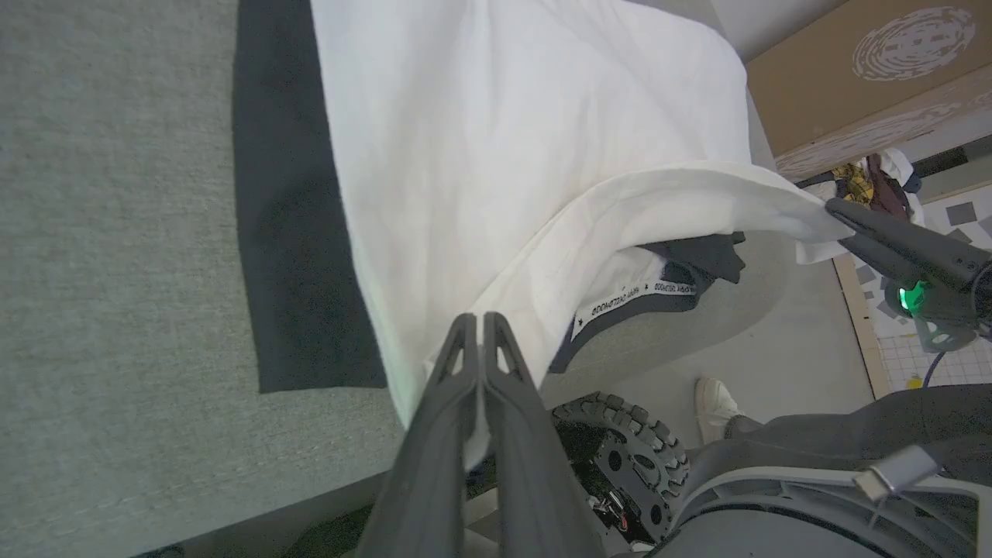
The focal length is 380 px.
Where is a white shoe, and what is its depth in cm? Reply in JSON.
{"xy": [718, 409], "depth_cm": 93.3}
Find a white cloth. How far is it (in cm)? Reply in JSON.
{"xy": [539, 117], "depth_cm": 17.3}
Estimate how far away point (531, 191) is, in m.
0.163
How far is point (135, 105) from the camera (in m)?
0.115
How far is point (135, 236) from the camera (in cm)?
11.2
